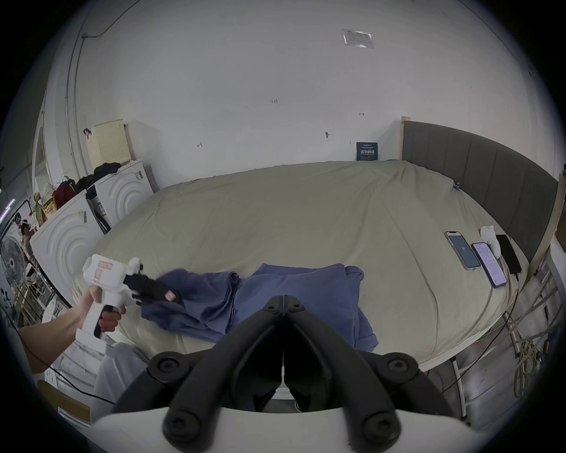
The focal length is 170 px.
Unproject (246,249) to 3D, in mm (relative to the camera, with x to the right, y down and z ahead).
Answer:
(-94, 61, 426)

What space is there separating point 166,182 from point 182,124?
23.40 inches

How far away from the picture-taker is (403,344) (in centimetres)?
17.8

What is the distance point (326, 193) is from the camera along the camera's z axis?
0.628 m

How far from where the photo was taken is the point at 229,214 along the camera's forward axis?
0.602 metres

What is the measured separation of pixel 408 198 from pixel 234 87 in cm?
128.2

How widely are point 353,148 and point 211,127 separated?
1.105 metres

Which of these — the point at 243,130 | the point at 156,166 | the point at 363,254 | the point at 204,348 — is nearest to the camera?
the point at 204,348

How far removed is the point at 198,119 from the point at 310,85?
0.882 m

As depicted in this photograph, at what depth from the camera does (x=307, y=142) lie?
1.118 meters

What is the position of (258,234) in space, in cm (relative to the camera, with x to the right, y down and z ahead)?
(-6.9, 2.3, 47.3)

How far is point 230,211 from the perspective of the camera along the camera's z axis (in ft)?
2.018

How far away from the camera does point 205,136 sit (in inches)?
44.13

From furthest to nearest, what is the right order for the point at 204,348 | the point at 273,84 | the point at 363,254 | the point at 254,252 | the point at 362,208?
the point at 273,84, the point at 362,208, the point at 254,252, the point at 363,254, the point at 204,348

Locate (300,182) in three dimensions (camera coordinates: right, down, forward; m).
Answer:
(0.079, -0.204, 0.762)

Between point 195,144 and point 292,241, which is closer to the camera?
point 292,241

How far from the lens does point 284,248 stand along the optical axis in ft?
1.357

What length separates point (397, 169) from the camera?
77.1cm

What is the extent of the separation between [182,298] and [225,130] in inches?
47.83

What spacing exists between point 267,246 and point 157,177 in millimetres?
1607

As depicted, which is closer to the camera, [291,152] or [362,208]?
[362,208]

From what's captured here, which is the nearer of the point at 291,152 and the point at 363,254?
the point at 363,254

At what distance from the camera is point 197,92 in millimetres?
908
